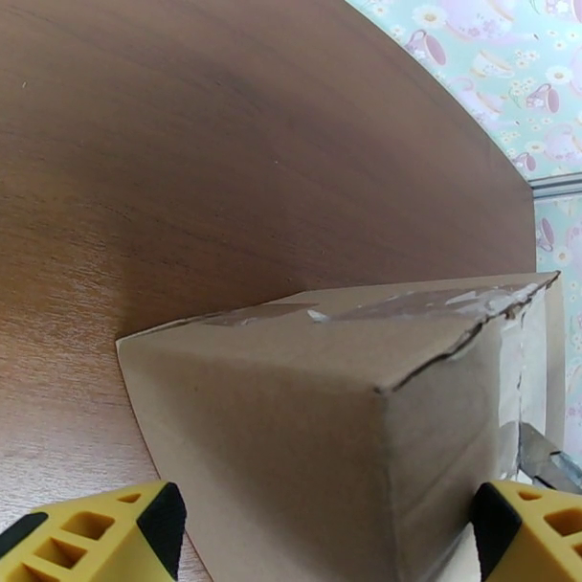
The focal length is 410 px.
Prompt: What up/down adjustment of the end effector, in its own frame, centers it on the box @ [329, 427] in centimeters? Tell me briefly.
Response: Go 2.8 centimetres up.

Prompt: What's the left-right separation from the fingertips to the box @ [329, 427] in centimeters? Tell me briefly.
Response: 0.3 centimetres to the left, approximately.

